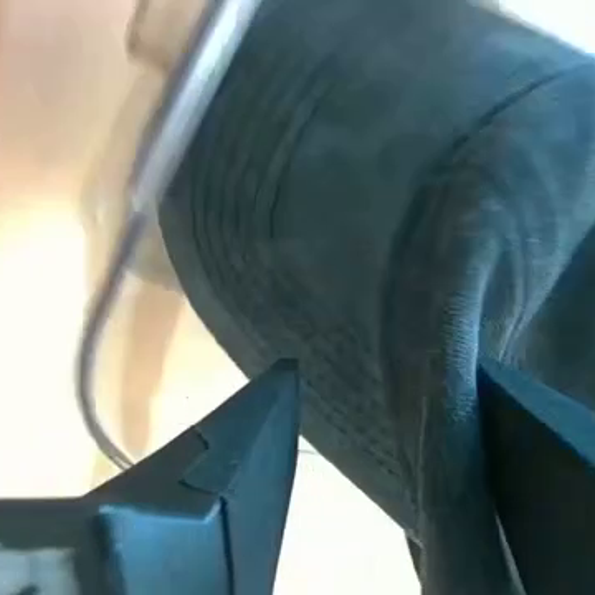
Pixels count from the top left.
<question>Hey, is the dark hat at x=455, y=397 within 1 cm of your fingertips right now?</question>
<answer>No</answer>
